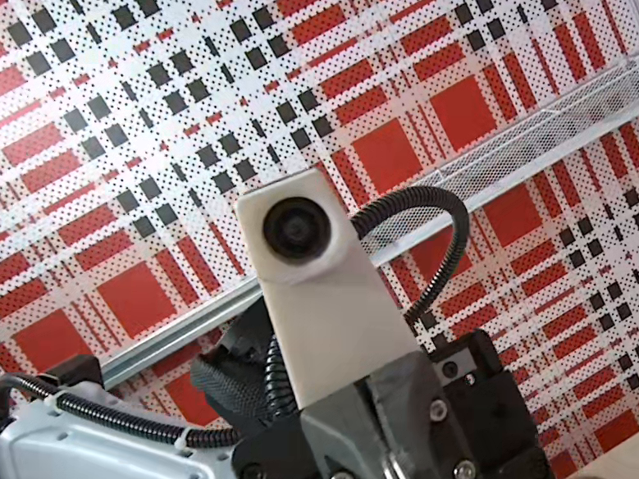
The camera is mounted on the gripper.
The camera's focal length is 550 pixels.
Input: Given 0.99 m, is the surface at [327, 69] nearer the camera than that? Return a boolean.
Output: True
Input: How far from the surface at [327, 69] is the surface at [335, 474]? Measure in metres. Round it.
Output: 0.64 m.
Input: Calculate the distance from the surface at [338, 461] to the surface at [40, 300]. Measure in metres. Round it.
Output: 0.76 m.
Input: Report the depth value at the surface at [463, 345]. Measure in metres. Round it.
Output: 0.22 m.
Input: i need the depth for the surface at [338, 461]
Measure in metres. Round it.
Output: 0.16 m.
Input: What's the camera's distance to the surface at [40, 300]? Measure in metres. Round it.
Output: 0.84 m.
Input: Could you estimate how far the surface at [429, 392] is from the camera? Measure in metres. Round it.
Output: 0.18 m.
